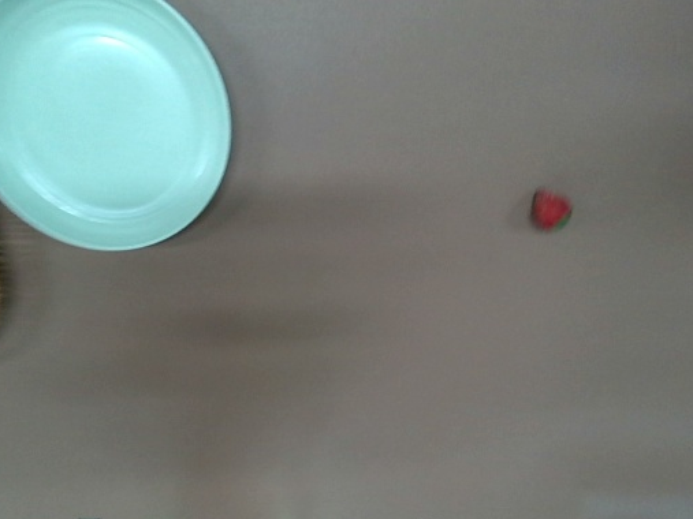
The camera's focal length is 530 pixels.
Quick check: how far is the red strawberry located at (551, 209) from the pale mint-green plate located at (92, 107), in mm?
Roughly 390 mm.
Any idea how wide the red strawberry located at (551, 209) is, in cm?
Roughly 3.4 cm.
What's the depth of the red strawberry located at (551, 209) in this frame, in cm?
Roughly 46.0 cm.
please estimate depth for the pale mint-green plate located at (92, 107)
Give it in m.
Roughly 0.407 m.
